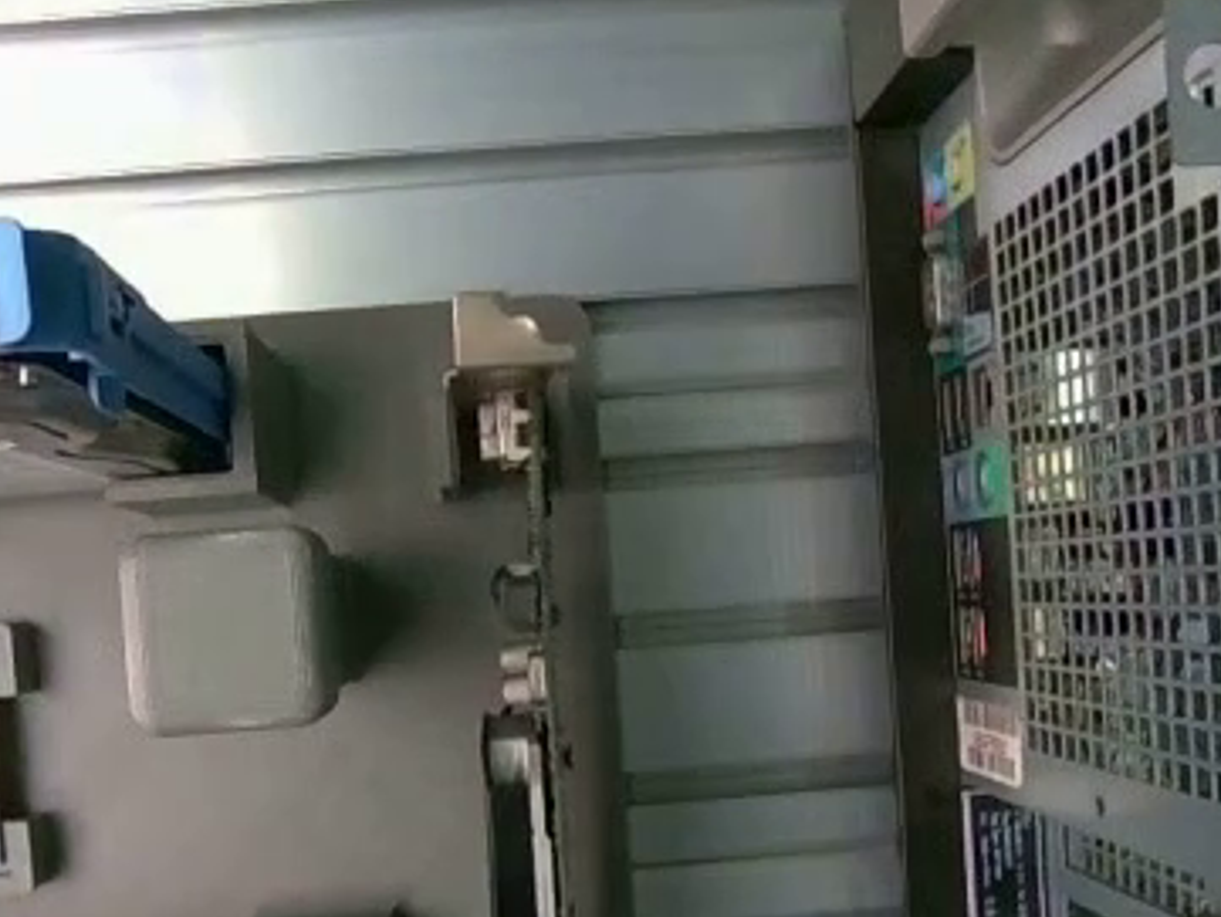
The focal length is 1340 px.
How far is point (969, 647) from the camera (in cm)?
30.9
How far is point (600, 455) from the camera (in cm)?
33.1
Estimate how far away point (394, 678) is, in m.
0.330
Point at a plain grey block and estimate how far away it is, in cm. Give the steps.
Pixel: (231, 610)
Opposite edges: (125, 638), (334, 623)
Span in pixels = sqrt((334 - 125)**2 + (638 - 623)**2) = 210 px
True span ~ 3.0 cm
Depth = focal length * true span / span in pixels = 1340 * 3.0 / 210 = 19.1 cm
